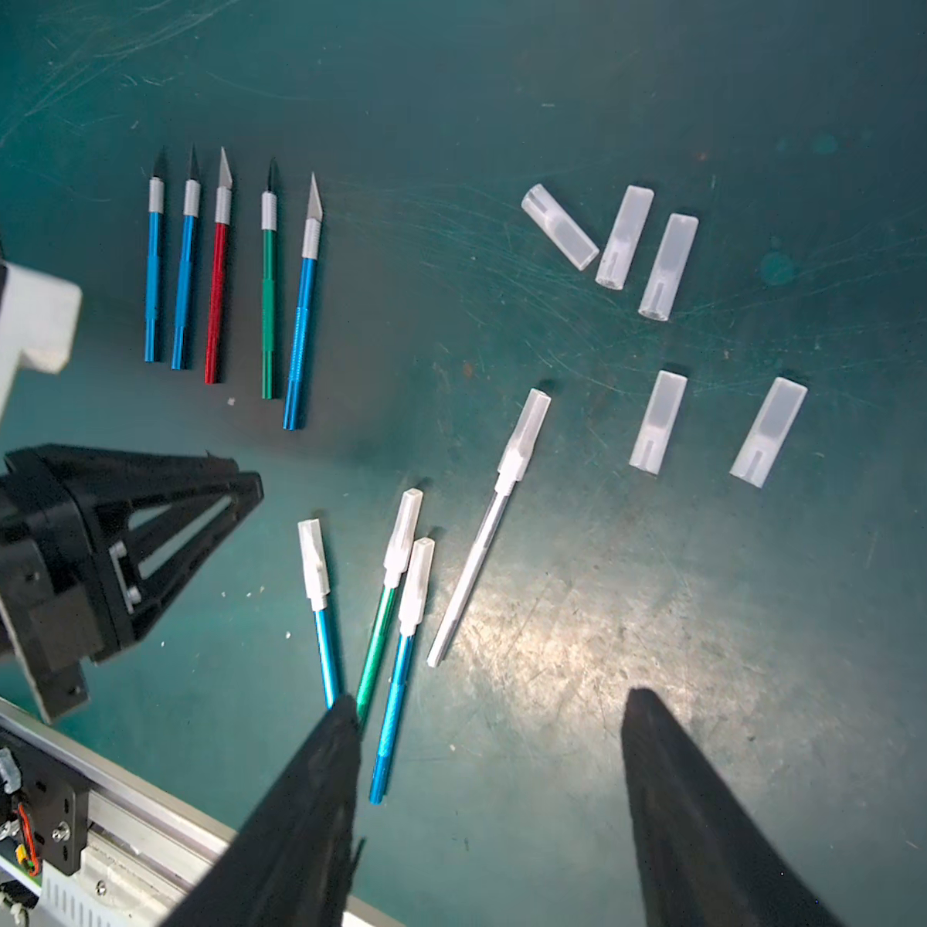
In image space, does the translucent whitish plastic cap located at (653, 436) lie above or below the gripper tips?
above

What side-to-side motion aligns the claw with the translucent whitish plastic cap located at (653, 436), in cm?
7.2 centimetres to the right

